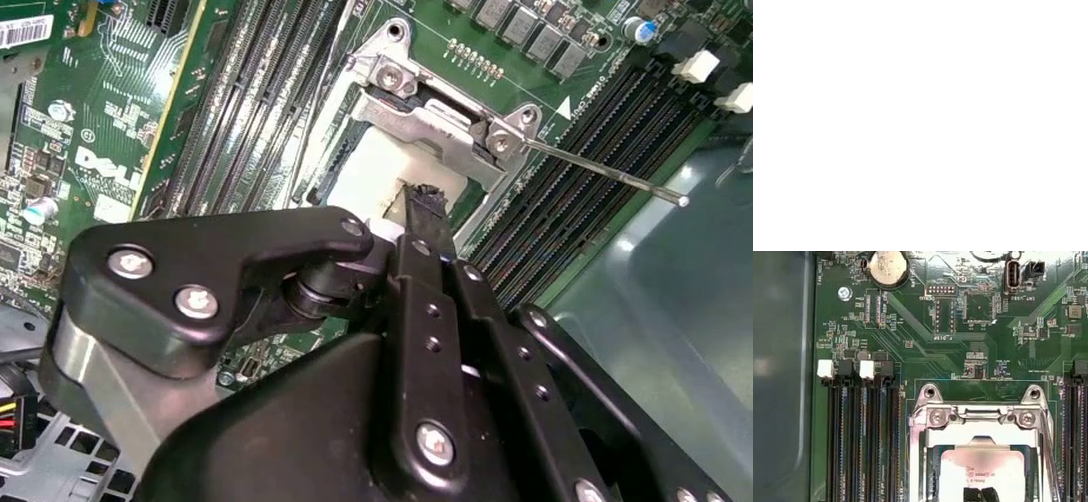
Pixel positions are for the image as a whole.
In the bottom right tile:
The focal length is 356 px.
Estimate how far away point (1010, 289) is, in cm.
18.5
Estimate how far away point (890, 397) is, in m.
0.186
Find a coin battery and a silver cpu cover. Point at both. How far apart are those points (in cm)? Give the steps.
Coin battery: at (889, 266), depth ≈ 18.5 cm
Silver cpu cover: at (977, 419), depth ≈ 18.3 cm
Difference in the image plane ≈ 9.1 cm
Depth difference = 18.5 - 18.3 = 0.2 cm
Distance = √(difference in the image plane² + depth difference²) = √(9.1² + 0.2²) = 9.1 cm
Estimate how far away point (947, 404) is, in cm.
18.4
